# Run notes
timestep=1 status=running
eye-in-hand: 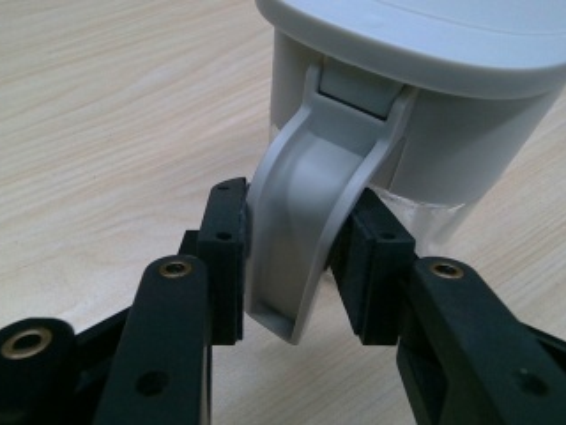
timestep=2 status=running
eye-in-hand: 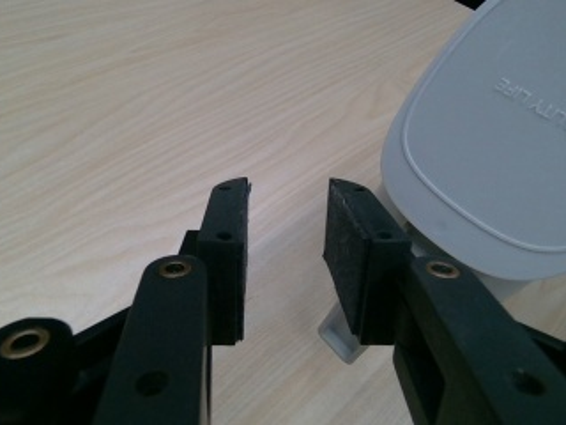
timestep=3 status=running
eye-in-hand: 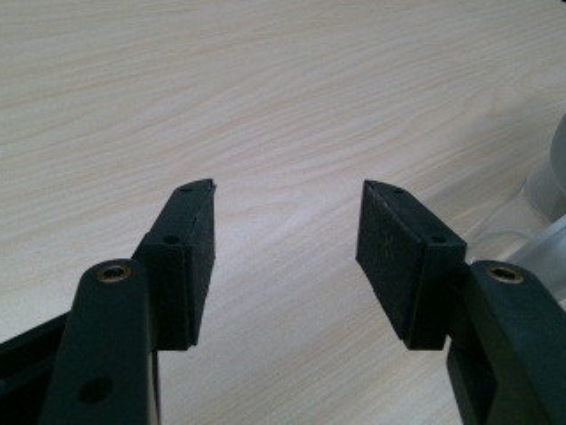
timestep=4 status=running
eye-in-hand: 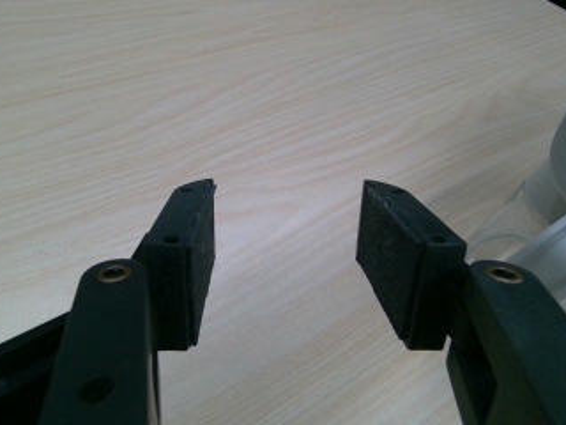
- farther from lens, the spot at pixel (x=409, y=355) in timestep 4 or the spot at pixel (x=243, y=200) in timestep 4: the spot at pixel (x=243, y=200) in timestep 4
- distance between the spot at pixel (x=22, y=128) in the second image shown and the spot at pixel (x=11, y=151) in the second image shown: 24 millimetres
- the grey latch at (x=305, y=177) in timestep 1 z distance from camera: 94 millimetres
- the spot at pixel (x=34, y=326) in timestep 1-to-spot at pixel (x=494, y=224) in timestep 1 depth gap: 128 millimetres
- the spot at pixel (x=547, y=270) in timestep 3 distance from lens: 149 millimetres
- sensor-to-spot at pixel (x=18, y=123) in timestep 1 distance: 215 millimetres
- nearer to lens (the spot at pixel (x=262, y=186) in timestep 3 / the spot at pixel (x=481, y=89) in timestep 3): the spot at pixel (x=262, y=186) in timestep 3
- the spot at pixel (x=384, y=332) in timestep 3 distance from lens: 204 millimetres
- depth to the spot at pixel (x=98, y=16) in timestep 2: 369 millimetres
